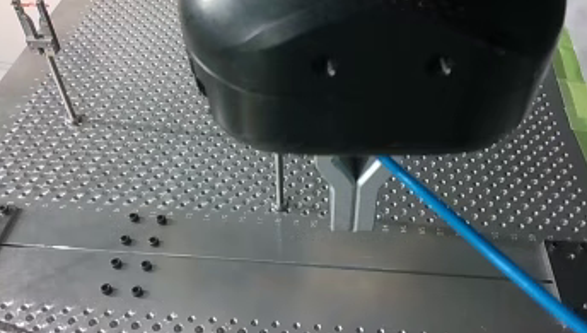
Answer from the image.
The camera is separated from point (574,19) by 88 cm.
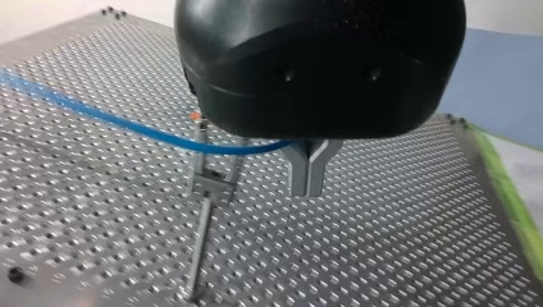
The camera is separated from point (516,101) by 101 cm.
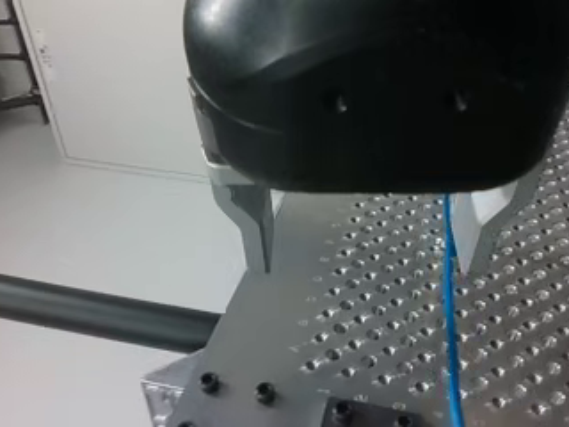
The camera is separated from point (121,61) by 152 cm.
